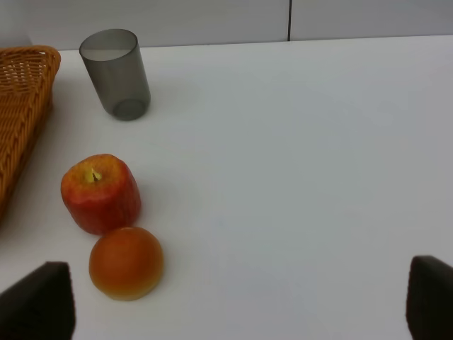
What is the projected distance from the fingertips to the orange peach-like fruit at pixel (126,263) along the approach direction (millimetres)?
211 millimetres
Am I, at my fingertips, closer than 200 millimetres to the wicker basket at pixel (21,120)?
no
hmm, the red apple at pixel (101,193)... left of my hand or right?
left
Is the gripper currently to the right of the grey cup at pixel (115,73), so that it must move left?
yes
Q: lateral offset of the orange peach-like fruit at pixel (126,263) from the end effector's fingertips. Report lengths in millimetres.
left: 89 millimetres
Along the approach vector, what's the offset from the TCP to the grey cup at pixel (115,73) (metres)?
0.400 metres
